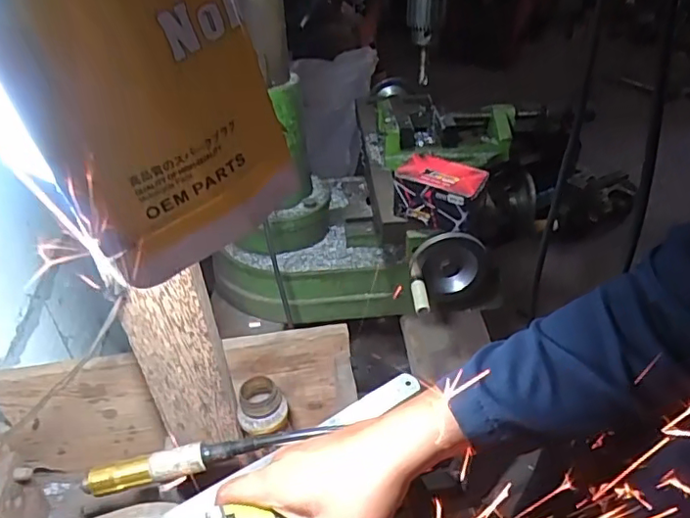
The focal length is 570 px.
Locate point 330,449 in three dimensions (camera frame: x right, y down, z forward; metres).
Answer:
(-0.010, 0.128, 0.376)

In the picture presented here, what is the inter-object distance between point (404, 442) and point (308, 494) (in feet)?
0.23

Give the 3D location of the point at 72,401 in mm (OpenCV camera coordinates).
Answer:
(-271, 144, 585)

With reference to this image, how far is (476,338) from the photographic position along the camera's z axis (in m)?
0.82

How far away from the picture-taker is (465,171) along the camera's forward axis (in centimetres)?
71.3

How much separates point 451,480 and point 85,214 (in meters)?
0.34

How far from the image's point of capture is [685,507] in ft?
1.32

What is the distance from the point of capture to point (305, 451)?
0.38 meters

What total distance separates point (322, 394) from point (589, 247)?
3.709ft

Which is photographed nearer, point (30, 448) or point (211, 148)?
point (211, 148)

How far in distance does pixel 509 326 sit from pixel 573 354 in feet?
3.01

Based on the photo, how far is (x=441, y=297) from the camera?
744 millimetres

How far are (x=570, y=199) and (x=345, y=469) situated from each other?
4.530ft

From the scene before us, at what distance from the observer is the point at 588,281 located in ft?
5.11

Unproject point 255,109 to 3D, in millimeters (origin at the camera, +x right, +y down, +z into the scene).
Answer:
(-29, -49, 194)

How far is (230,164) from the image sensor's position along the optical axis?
19.2 centimetres

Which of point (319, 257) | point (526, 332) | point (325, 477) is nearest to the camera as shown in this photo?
point (325, 477)

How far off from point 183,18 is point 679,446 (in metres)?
0.42

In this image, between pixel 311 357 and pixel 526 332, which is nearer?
pixel 526 332

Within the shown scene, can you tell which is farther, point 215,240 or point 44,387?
point 44,387

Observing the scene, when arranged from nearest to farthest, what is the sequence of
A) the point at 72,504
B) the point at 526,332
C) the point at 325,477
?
1. the point at 325,477
2. the point at 526,332
3. the point at 72,504

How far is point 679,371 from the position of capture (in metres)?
0.36

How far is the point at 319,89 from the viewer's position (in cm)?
123.4
